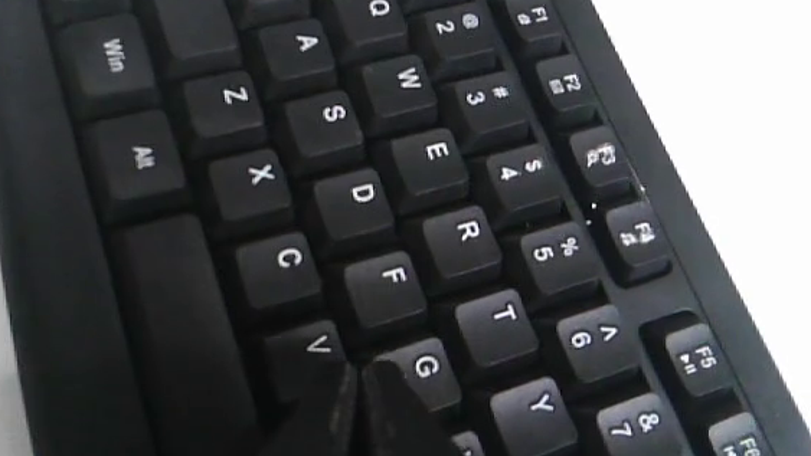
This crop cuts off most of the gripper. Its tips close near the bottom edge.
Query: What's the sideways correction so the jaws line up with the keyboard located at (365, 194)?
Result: 0.2 centimetres right
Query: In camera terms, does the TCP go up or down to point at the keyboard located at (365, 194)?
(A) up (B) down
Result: (A) up
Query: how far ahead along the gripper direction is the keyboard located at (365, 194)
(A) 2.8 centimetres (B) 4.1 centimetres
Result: (B) 4.1 centimetres
